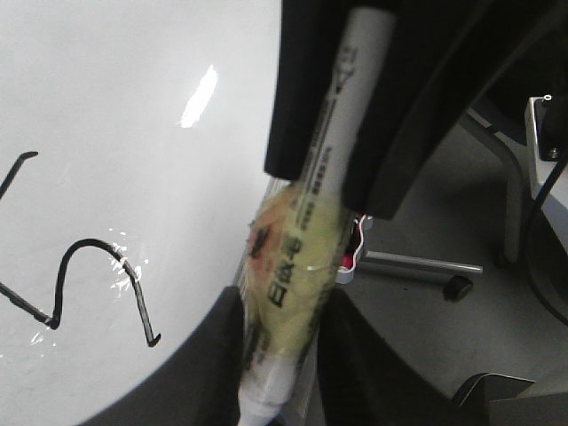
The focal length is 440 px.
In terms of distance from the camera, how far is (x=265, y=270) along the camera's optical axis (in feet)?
0.371

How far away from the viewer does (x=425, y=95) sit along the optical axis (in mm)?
91

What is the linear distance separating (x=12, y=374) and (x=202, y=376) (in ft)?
0.564

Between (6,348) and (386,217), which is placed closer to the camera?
(386,217)

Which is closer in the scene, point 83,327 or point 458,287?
point 83,327

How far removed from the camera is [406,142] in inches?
3.77

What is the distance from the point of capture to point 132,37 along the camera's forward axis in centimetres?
29.2

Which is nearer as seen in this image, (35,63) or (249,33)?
(35,63)

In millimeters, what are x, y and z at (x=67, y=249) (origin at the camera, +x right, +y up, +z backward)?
(-112, -28, -227)

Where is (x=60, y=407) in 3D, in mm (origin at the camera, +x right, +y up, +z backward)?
(-103, -98, -204)

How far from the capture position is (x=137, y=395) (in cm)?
6.7

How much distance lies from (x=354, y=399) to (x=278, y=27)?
36.0 cm

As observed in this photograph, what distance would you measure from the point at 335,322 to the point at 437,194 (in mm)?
1312

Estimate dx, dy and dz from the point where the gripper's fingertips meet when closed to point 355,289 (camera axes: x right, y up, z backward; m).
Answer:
(0.191, -0.222, -1.065)

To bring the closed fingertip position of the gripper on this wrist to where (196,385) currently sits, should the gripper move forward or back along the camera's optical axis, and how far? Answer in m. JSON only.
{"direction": "back", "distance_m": 0.046}

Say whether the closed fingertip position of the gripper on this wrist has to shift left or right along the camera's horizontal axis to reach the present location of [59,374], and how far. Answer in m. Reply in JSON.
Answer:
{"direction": "left", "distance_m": 0.105}

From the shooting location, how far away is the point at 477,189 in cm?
132.9

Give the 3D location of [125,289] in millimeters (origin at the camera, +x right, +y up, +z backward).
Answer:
(-86, -51, -237)

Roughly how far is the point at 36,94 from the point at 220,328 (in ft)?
0.705

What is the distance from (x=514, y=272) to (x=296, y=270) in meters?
1.242

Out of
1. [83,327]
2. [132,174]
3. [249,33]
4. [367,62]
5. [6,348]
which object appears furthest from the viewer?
[249,33]

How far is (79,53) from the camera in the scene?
0.267 m

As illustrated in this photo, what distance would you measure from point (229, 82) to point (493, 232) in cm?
112.9

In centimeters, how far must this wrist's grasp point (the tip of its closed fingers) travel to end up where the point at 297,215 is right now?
3.0

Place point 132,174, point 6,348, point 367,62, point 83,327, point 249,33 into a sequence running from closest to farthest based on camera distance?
point 367,62 < point 6,348 < point 83,327 < point 132,174 < point 249,33

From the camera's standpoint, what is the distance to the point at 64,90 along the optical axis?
25.4 centimetres

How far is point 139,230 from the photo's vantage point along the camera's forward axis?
0.828 feet
